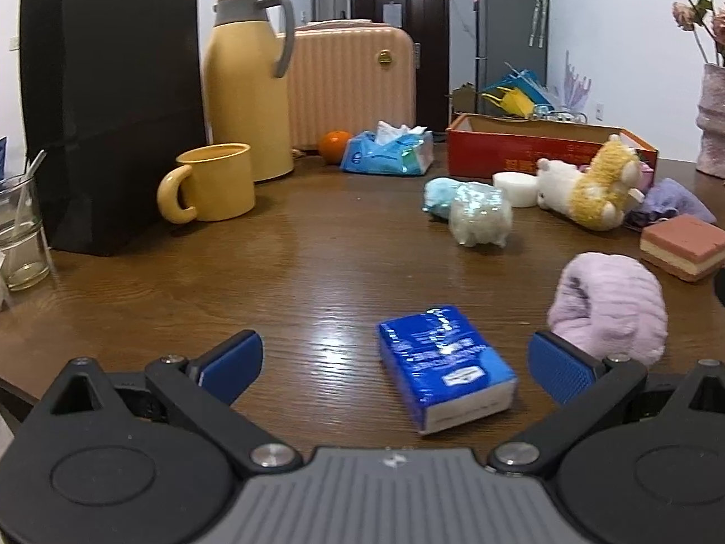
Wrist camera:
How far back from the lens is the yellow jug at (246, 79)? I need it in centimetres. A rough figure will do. Approximately 56cm.
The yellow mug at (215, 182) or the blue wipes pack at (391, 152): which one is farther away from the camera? The blue wipes pack.
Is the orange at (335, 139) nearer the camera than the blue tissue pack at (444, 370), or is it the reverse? The blue tissue pack.
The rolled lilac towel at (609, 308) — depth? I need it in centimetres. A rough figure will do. Approximately 21cm.
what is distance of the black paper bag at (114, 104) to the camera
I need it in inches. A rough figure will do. Approximately 15in.
